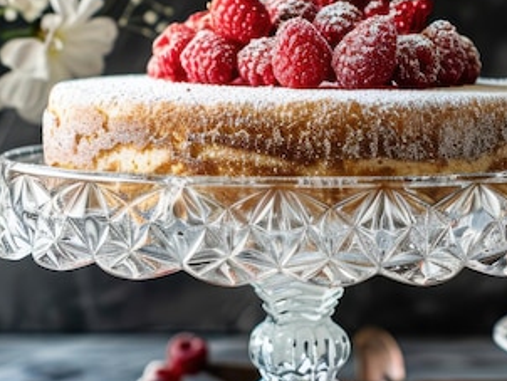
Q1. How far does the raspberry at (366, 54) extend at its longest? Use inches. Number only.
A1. 1.4

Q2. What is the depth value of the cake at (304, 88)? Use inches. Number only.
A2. 37.5

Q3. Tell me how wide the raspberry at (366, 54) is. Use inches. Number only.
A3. 1.0

